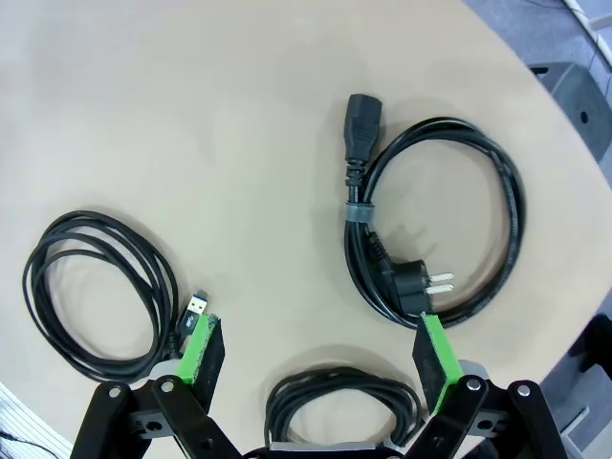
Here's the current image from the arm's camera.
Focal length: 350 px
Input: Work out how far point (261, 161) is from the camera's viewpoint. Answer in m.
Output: 0.231 metres or so.
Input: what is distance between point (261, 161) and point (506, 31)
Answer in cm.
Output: Just about 129.5 centimetres.
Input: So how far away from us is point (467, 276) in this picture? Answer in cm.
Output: 25.4 centimetres from the camera.
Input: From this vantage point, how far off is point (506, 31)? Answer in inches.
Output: Looks like 38.4 inches.
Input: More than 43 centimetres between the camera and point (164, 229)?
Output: no
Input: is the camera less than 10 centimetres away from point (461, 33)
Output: no
